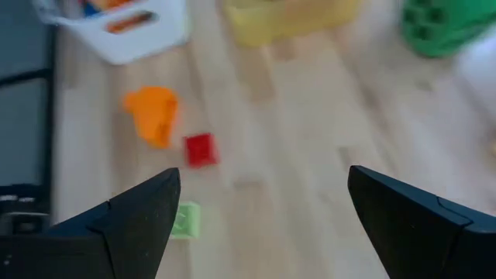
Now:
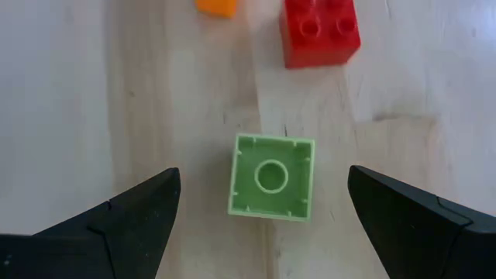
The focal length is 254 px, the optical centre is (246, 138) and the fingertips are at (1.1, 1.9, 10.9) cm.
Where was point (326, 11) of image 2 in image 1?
[204, 143]
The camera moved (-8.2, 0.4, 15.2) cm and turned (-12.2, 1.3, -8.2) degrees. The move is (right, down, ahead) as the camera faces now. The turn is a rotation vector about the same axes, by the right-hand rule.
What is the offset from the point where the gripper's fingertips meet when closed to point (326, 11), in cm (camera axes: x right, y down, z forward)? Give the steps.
In image 1: (204, 143)
Lens distortion: small
With the camera's turn undone = (204, 143) rotated by (12.2, -1.3, 8.2) degrees = (201, 82)
Shift in x = 201 - 326 = -125 px
Pixels from centre = 201 - 246 = -45 px
Depth = (focal length * move right - pixels from centre * move ahead) / shift = (254 * (-8.2) - (-45) * 15.2) / (-125) = (-2082.8 - (-684)) / (-125) = -1398.8 / (-125) = 11.2 cm
Right of the camera = (x - centre x) * depth / focal length = (326 - 246) * 11.2 / 254 = 3.5 cm
Down from the camera = (y - centre y) * depth / focal length = (11 - 138) * 11.2 / 254 = -5.6 cm
Offset = (right, down, depth) - fingertips = (3.5, -5.6, 11.2) - (1.1, 1.9, 10.9) = (2.4, -7.5, 0.3) cm
Would closing now pinch that exact spot? no
